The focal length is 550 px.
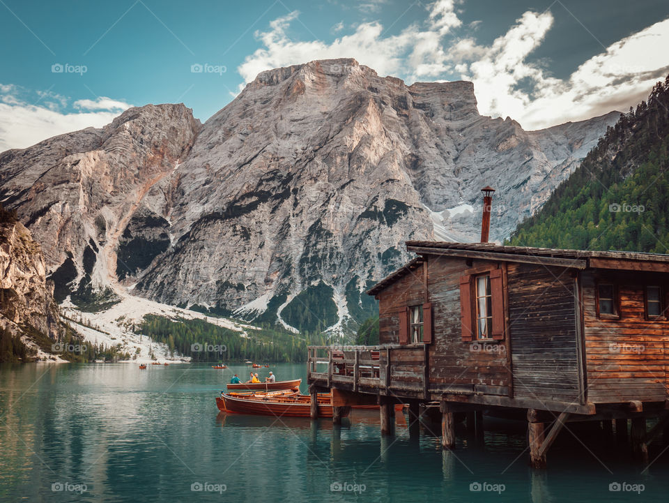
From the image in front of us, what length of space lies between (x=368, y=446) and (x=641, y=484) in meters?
14.9

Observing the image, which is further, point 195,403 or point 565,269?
point 195,403

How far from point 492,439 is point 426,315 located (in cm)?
1115

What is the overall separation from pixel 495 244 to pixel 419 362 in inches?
312

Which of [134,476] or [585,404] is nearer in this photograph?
[585,404]

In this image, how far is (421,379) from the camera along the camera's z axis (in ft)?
95.2

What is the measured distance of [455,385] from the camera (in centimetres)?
2647

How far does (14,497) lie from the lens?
2148 centimetres

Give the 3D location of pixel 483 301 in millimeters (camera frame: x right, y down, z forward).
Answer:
(6891, 2313, 25453)

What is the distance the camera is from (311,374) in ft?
137

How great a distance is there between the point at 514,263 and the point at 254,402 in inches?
1113

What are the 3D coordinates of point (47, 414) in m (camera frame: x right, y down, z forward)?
(-25.53, 14.42, 49.03)

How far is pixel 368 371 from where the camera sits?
36250mm

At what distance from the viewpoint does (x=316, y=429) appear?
39000 millimetres

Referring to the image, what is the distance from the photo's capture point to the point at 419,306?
1218 inches

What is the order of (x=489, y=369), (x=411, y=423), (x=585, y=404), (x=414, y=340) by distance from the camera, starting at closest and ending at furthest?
(x=585, y=404) → (x=489, y=369) → (x=414, y=340) → (x=411, y=423)

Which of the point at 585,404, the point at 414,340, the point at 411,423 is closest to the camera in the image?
the point at 585,404

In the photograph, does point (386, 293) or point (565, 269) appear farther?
point (386, 293)

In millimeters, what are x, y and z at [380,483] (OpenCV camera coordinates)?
(1965, 9958, 23766)

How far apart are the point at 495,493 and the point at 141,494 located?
1403 centimetres

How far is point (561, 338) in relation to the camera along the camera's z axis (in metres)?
21.4

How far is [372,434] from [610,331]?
19947mm

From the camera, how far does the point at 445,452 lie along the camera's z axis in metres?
28.2
